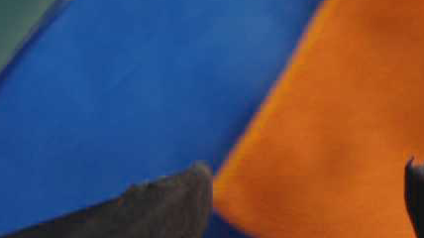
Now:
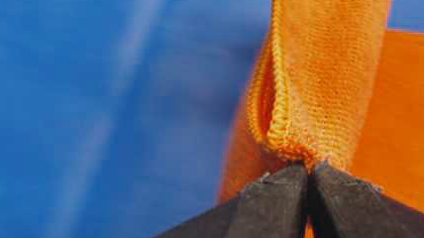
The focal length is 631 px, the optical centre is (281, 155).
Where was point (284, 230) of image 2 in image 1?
on the gripper
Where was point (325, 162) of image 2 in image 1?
moved
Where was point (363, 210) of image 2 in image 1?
on the gripper
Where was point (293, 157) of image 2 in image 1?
moved
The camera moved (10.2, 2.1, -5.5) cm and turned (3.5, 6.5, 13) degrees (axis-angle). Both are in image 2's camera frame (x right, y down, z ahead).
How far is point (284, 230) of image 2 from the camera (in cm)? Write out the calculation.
Same point in image 1: it moves with the camera, so can't triangulate
Depth ≈ 11.0 cm
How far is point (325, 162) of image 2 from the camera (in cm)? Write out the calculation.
Same point in image 1: it moved, so can't triangulate
Depth ≈ 16.2 cm
